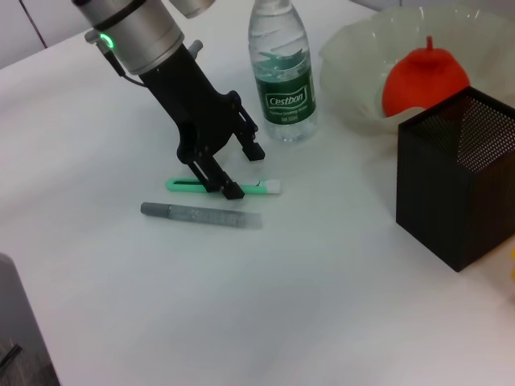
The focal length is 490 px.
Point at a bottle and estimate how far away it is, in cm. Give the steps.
Location: (278, 38)
Endpoints: (254, 73), (310, 65)
Size in pixels = √((310 − 254)² + (73 − 65)²) = 57 px
Actual size ≈ 5.6 cm
Distance = focal length × actual size / size in pixels = 490 × 5.6 / 57 = 48.1 cm
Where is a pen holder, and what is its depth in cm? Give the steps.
Location: (456, 148)
Endpoints: (455, 94), (455, 270)
Size in pixels = 270 − 94 = 176 px
Actual size ≈ 13.7 cm
Distance = focal length × actual size / size in pixels = 490 × 13.7 / 176 = 38.1 cm
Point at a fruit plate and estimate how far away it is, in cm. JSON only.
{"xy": [362, 54], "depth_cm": 58.8}
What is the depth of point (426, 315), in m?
0.37
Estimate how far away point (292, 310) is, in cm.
39.5
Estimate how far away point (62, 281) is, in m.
0.46
